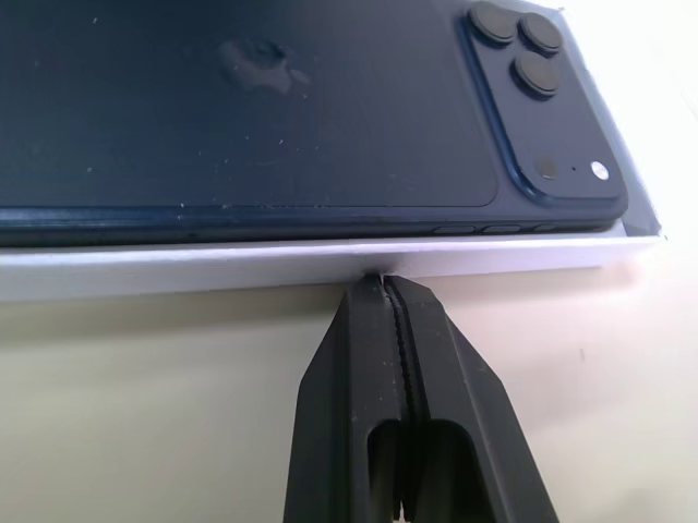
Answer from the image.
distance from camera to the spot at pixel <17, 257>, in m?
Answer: 0.070 metres
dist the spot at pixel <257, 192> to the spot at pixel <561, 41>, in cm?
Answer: 12.2 centimetres
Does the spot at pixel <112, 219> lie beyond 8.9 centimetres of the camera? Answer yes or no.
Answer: no
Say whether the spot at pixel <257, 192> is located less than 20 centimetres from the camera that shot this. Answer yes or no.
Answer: yes
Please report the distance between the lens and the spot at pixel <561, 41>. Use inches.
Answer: 5.5 inches
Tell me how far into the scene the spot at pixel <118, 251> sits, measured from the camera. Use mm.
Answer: 72 millimetres
